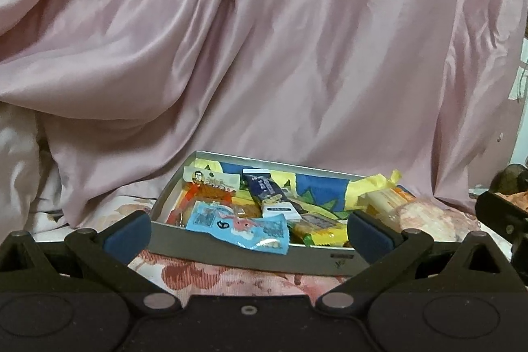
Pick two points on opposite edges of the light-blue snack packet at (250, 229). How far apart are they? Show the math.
Physical size ≈ 8.9 cm
Endpoints: (188, 219), (289, 236)
Size in the image = sqrt((289 - 188)^2 + (236 - 219)^2) = 102 px
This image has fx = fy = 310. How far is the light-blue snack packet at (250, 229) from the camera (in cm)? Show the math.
Depth = focal length * physical size / size in the image = 310 * 8.9 / 102 = 27.0 cm
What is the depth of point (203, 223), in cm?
25.1
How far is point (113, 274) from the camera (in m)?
0.07
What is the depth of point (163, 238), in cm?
25.7
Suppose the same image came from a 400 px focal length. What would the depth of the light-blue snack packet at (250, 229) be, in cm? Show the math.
Depth = focal length * physical size / size in the image = 400 * 8.9 / 102 = 34.9 cm
